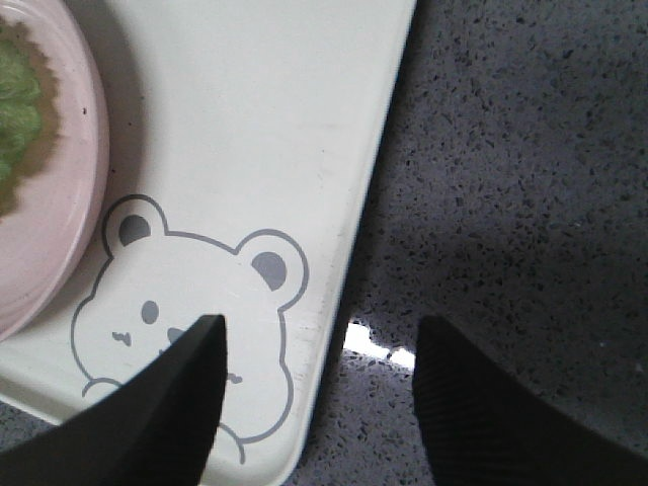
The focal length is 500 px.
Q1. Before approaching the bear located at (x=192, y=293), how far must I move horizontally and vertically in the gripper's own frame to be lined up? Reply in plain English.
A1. Go 5.6 centimeters to the left and 3.6 centimeters down.

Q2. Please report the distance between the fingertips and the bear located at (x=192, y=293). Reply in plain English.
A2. About 11.5 centimeters.

